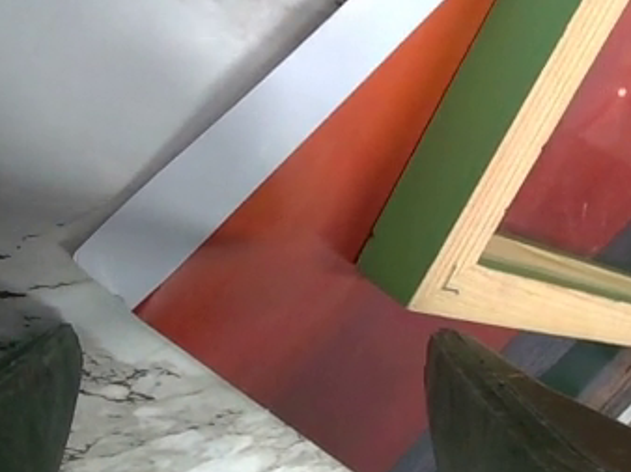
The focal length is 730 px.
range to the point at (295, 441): 215 mm
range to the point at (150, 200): 142 mm
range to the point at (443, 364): 133 mm
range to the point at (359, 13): 148 mm
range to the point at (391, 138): 168 mm
